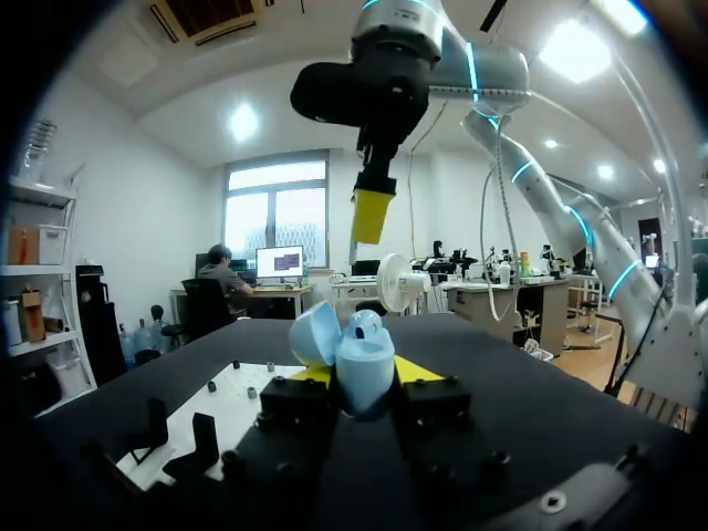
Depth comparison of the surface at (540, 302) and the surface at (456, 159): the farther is the surface at (456, 159).
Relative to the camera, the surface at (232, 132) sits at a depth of 6.5 ft.
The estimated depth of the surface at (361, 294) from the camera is 7.9 ft.
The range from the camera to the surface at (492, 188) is 9.0 ft.
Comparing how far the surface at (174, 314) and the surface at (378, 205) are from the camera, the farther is the surface at (174, 314).
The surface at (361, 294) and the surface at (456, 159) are 7.2 ft apart.
